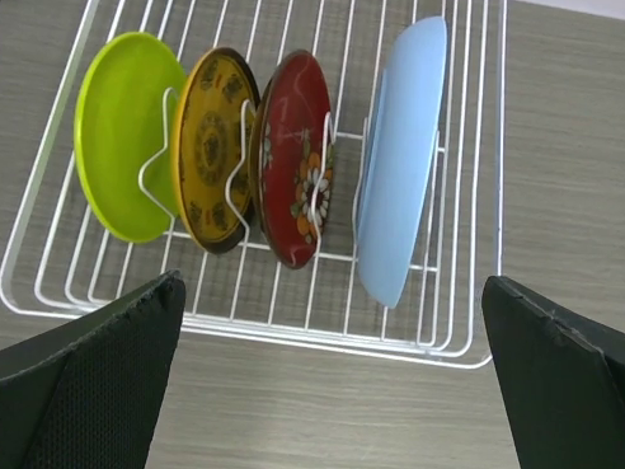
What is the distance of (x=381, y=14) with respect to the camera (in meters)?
0.49

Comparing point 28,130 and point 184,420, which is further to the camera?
point 28,130

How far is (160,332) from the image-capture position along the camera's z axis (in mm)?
131

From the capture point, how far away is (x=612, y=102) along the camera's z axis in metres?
0.48

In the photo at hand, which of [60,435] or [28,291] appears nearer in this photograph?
[60,435]

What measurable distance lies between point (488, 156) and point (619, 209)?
13.5cm

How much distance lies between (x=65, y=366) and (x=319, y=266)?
1.138 ft

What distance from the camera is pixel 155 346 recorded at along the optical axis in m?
0.13

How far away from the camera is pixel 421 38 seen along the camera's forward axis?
26.9cm

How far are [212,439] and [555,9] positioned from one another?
1.753 feet

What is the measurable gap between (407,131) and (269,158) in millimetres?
99

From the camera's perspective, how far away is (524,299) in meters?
0.12

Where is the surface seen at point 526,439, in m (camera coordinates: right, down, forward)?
(0.049, 0.047, 0.112)

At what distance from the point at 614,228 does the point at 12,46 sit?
58.3 cm

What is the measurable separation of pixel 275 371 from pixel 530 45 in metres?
0.41

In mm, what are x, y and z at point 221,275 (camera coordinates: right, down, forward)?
(-75, 34, 425)

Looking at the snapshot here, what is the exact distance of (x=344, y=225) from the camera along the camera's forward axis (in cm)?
43.9

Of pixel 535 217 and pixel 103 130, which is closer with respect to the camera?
pixel 103 130

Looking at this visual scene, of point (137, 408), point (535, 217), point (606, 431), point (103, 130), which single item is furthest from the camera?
point (535, 217)

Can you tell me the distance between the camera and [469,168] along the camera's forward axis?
0.46 meters

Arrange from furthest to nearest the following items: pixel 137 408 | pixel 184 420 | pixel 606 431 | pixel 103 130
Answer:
pixel 184 420 > pixel 103 130 > pixel 137 408 > pixel 606 431

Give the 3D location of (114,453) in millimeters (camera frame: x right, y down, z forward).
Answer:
(-40, 45, 106)

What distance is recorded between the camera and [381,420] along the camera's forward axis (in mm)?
402
